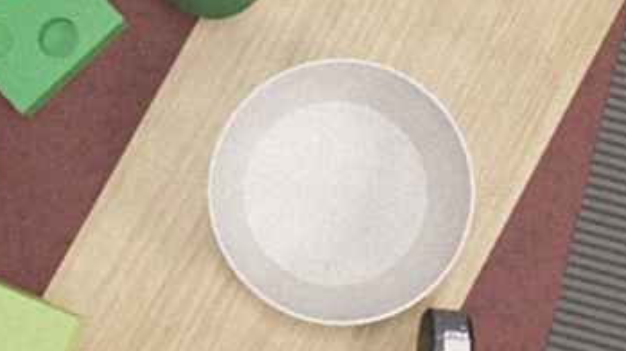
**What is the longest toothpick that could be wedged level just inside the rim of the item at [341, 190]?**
19.0 cm

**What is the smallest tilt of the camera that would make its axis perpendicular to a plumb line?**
88 deg

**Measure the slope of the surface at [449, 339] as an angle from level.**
33 deg

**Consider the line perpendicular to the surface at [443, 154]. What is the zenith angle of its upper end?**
80 deg

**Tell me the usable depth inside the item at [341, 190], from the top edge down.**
11.5 cm

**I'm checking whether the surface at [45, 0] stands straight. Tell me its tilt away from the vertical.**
90 deg

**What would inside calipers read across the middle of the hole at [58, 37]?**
3.4 cm

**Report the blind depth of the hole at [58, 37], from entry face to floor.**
2.1 cm

